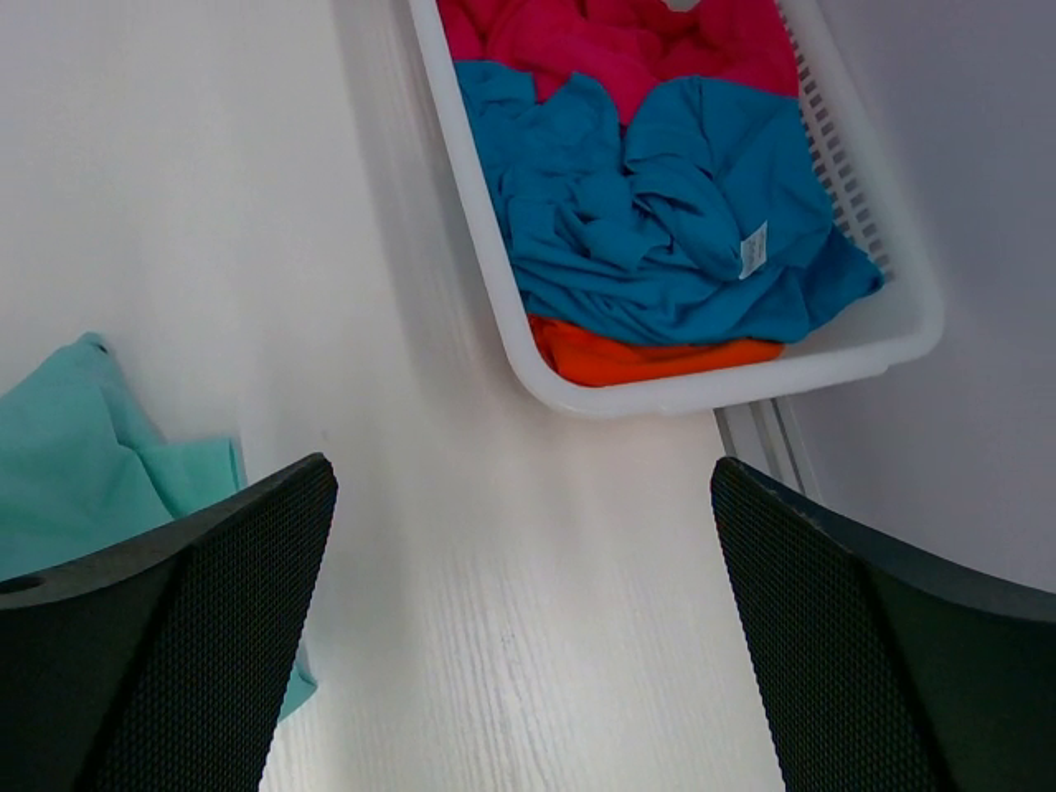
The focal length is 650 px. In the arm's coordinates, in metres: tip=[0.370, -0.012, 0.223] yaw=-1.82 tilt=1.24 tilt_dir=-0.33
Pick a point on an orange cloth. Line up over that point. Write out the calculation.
Orange cloth: at (596, 362)
Going straight down, the gripper lands at: (428, 562)
Offset right in the image ≈ 0.069 m
Offset up in the image ≈ 0.092 m
Image right, in the arm's axes = (cos(yaw), sin(yaw)) = (cos(-1.82), sin(-1.82)) = (-0.247, -0.969)
Image up, in the arm's axes = (-sin(yaw), cos(yaw)) = (0.969, -0.247)
Move = offset right × image right + offset up × image up = 0.069 × (-0.247, -0.969) + 0.092 × (0.969, -0.247) = (0.072, -0.090) m
New position = tip + move = (0.370, -0.012) + (0.072, -0.090) = (0.442, -0.102) m
Length of the move = √(0.072² + (-0.090)²) = 0.115 m
Lined up already (within 0.02 m)? 0.115 ≥ 0.02, so no
